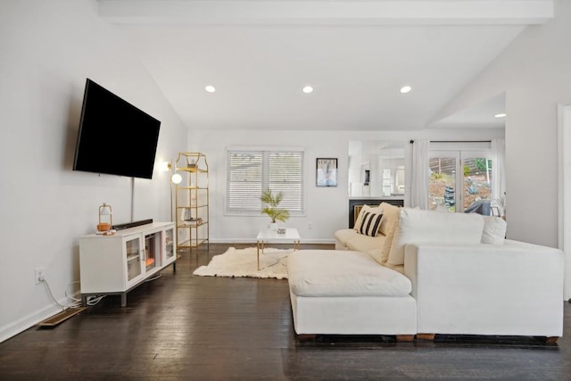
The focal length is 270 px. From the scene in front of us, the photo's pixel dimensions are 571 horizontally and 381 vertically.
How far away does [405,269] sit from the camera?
2150 mm

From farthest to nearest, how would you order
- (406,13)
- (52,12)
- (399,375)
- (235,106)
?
(235,106) → (406,13) → (52,12) → (399,375)

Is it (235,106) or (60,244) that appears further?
(235,106)

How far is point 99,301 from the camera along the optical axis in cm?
270

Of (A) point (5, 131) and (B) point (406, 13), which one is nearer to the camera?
(A) point (5, 131)

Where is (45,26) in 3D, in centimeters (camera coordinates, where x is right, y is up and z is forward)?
(-204, 140, 231)

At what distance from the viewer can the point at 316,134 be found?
18.7 feet

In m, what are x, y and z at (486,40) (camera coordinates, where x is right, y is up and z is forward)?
(2.50, 1.87, 3.38)

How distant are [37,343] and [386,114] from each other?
5.44m

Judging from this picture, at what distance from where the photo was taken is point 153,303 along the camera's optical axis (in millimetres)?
2639

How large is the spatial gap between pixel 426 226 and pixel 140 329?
2.42m

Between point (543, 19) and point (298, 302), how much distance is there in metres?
3.83

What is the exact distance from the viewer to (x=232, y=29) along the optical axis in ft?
10.7

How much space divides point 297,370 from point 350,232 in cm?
288

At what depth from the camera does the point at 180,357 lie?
5.83 ft

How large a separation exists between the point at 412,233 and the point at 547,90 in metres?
2.47

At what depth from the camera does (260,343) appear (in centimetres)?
193

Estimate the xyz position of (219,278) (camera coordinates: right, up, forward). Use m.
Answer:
(-0.82, -1.09, 3.37)

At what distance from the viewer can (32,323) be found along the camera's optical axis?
2.18 m

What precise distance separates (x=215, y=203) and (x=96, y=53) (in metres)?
3.31

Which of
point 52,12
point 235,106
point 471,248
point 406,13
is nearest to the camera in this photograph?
point 471,248

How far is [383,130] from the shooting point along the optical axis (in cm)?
573

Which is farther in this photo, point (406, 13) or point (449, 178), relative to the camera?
point (449, 178)
